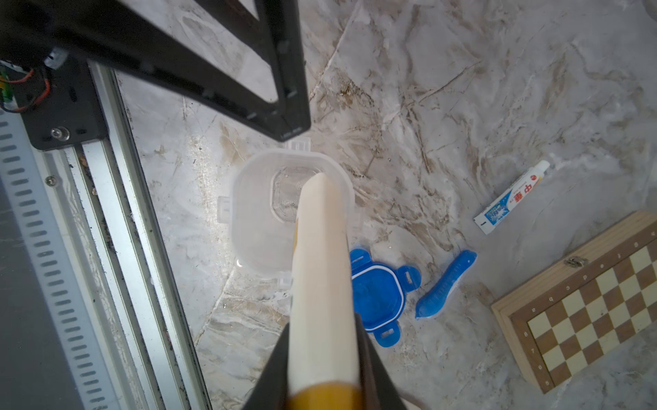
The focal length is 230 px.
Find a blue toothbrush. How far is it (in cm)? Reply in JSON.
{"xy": [429, 305], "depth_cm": 29.3}
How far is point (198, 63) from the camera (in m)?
0.06
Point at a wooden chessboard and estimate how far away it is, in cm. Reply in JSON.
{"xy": [585, 305], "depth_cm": 29.3}
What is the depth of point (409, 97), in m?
0.28
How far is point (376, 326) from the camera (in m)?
0.30
